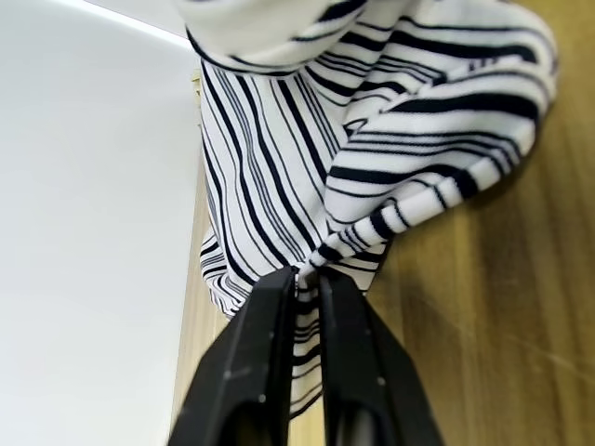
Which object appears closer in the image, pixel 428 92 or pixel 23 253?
pixel 428 92

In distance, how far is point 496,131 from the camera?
0.264ft

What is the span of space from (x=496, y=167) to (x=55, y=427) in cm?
75.1

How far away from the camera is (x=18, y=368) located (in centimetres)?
49.7

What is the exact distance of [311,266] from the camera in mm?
89

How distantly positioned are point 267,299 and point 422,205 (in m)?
0.05

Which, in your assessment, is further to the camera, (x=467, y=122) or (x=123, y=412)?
(x=123, y=412)

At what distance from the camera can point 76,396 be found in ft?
1.74

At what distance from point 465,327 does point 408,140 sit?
5.8 cm

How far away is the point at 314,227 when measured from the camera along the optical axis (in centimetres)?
12.1

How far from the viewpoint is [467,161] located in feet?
0.27

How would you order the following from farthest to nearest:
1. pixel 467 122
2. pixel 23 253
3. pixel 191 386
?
pixel 23 253 > pixel 467 122 > pixel 191 386

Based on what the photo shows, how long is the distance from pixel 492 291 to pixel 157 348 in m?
0.69

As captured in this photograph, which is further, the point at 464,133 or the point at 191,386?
the point at 464,133

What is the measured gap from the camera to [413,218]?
79 millimetres

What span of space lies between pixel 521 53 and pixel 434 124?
28 millimetres

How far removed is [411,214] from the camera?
0.08 metres

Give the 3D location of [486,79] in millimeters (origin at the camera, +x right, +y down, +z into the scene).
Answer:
(53, -46, 81)

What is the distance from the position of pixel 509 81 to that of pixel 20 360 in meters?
0.76

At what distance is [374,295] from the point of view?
0.11 m

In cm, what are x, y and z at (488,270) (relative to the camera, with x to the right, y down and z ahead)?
(5.3, 0.9, 8.0)

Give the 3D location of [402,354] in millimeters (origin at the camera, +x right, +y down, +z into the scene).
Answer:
(21, 25, 61)

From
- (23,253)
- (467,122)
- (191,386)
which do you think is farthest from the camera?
(23,253)
